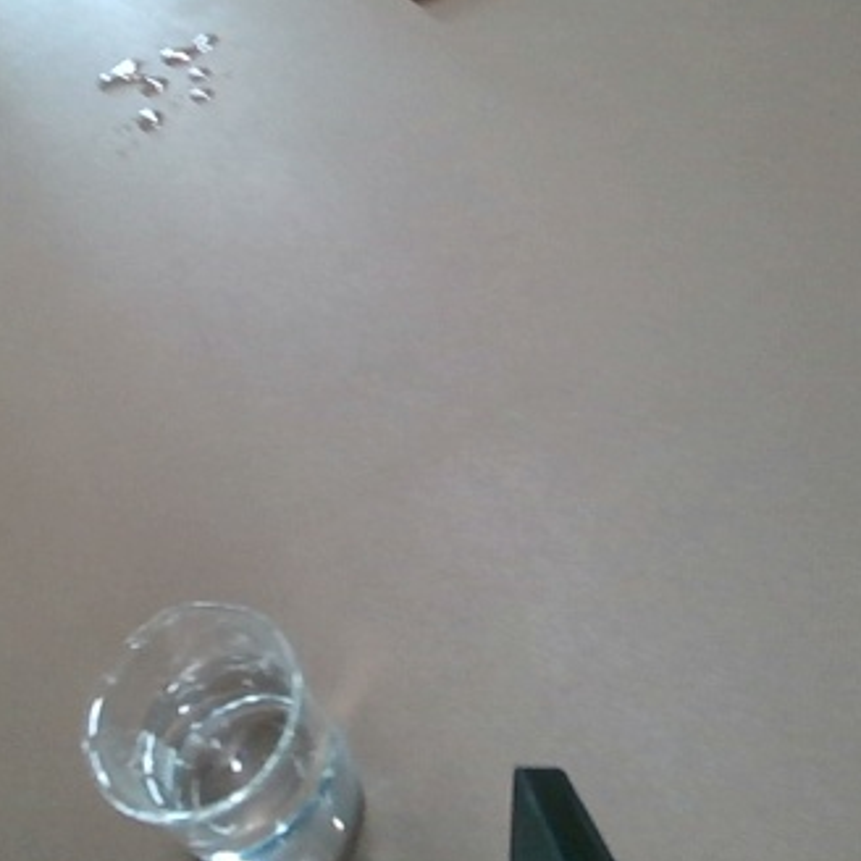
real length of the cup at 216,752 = 75mm.
